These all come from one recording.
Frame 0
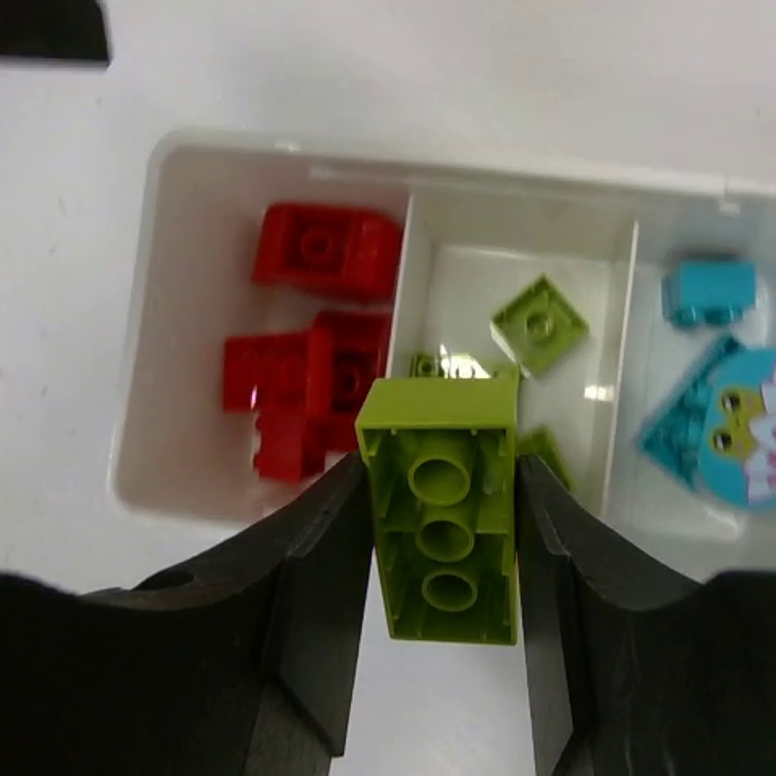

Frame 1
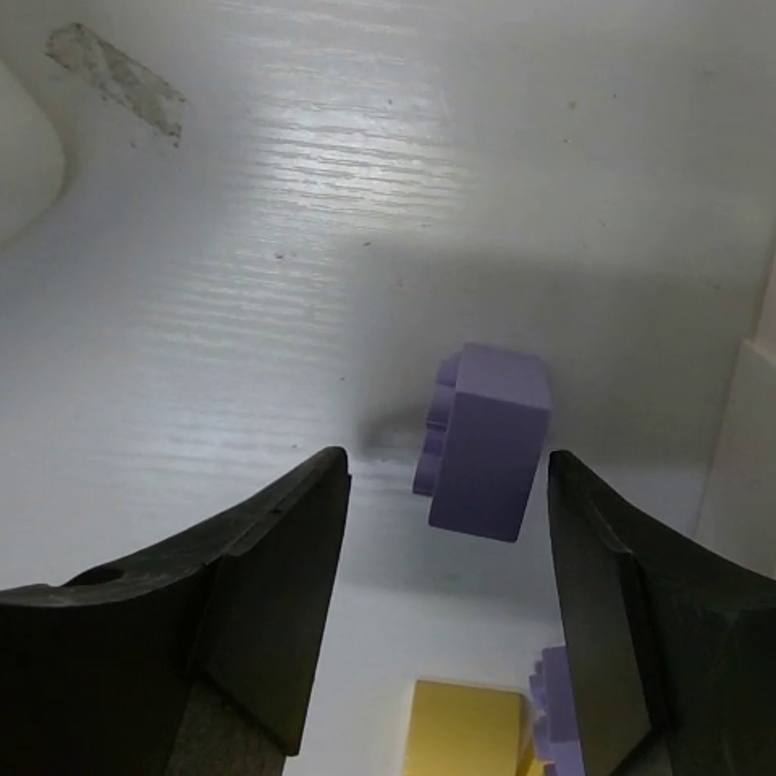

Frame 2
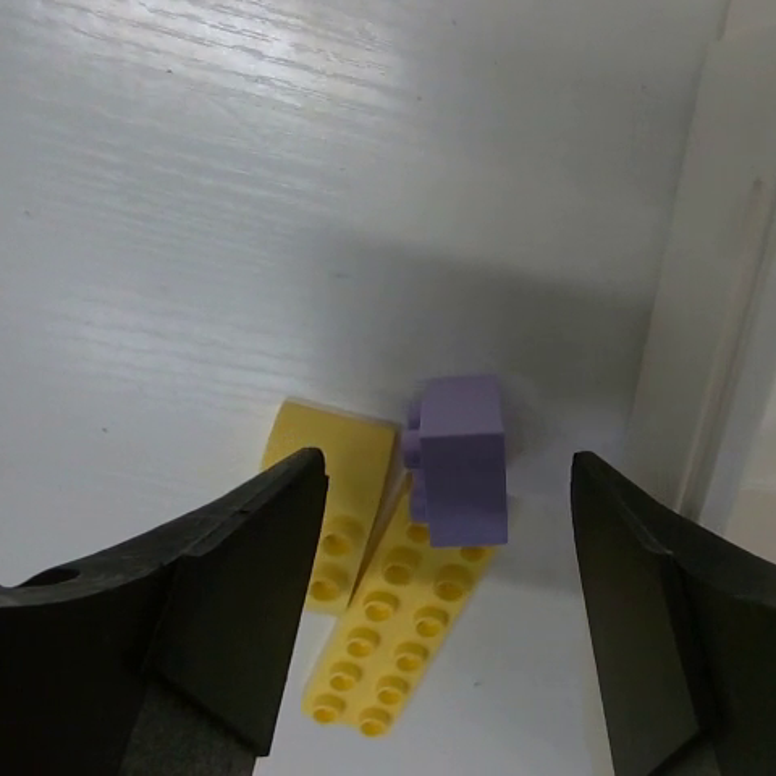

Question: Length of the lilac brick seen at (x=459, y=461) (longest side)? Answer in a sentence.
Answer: Lengthwise, the lilac brick seen at (x=459, y=461) comes in at around 4.2 cm.

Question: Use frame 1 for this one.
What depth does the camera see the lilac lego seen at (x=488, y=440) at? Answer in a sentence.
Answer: Seen from the camera, the lilac lego seen at (x=488, y=440) lies at a depth of 12.4 cm.

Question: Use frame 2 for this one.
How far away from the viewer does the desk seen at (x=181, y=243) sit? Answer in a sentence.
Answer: The camera sees the desk seen at (x=181, y=243) at a depth of 15.1 cm.

